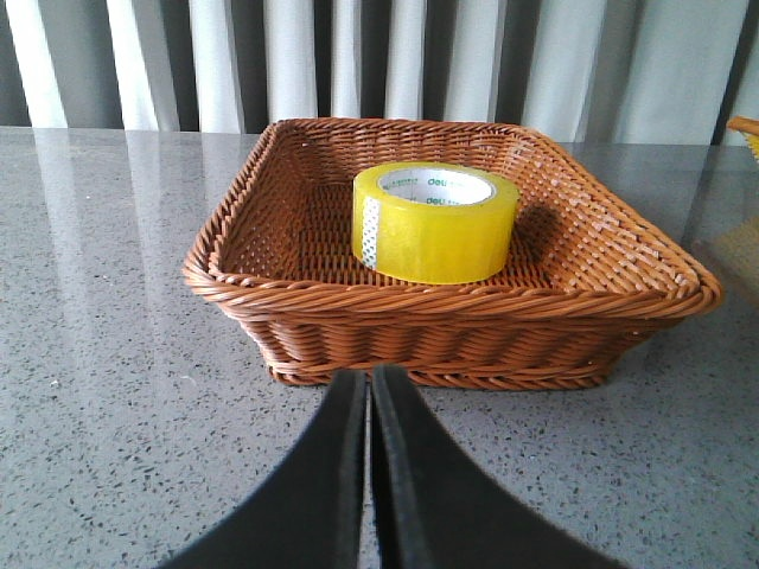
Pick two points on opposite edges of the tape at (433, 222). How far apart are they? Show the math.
Real size ≈ 10.4 cm
Opposite edges: (352, 220), (511, 226)
Size in the image = √((511 - 352)² + (226 - 220)²) = 159 px
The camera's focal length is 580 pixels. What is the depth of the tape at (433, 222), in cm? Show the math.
Distance from the camera = focal length · real size / size in the image = 580 · 10.4 / 159 = 37.9 cm
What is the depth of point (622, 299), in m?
0.245
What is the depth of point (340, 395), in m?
0.098
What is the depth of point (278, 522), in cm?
6.5
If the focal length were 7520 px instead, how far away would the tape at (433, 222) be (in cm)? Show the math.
Distance from the camera = focal length · real size / size in the image = 7520 · 10.4 / 159 = 491.9 cm
